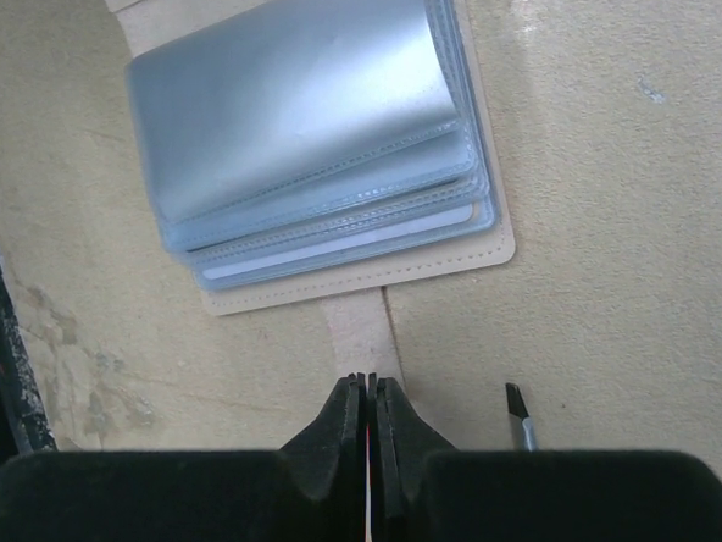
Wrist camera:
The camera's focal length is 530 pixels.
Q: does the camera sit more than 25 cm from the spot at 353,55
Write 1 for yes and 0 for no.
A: 0
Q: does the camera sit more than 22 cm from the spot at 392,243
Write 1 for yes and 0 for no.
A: 0
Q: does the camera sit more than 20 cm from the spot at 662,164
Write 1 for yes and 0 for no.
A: 0
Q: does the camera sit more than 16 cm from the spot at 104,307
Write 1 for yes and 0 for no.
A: 1
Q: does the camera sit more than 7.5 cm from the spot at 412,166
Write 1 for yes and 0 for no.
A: 1
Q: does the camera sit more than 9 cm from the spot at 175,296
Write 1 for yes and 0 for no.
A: 1
